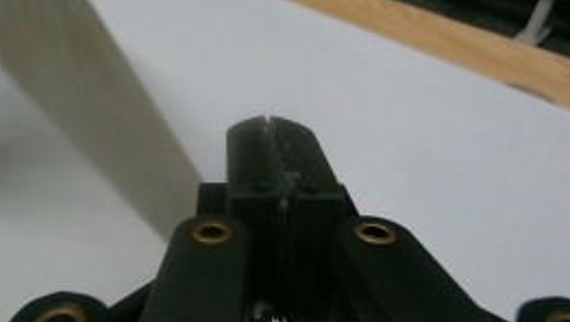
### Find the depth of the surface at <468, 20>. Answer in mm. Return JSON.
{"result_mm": 1629}

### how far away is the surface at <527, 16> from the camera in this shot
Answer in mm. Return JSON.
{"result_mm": 1660}

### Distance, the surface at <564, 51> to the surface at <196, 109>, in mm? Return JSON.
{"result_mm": 1571}

